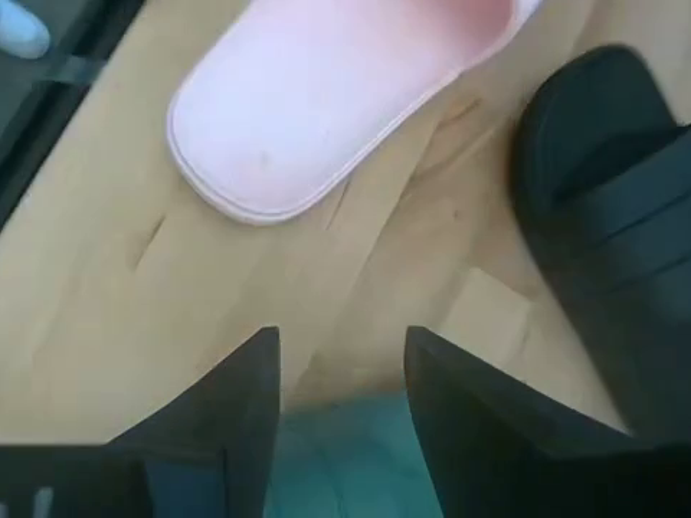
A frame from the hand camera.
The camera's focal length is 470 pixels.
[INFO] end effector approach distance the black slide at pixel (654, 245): 3.7 inches
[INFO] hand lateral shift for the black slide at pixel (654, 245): 5.5 inches to the right
